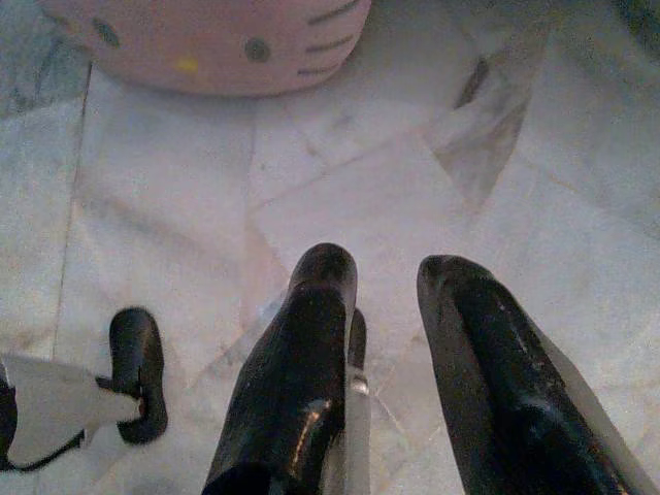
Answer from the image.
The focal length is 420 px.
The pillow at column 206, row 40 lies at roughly 49.1 centimetres from the camera.
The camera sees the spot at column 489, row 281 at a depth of 8.0 centimetres.
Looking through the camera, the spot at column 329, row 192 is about 64.8 centimetres away.
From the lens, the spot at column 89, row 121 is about 65.0 centimetres away.
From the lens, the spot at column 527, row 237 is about 65.4 centimetres away.
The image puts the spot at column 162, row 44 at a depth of 50.5 centimetres.
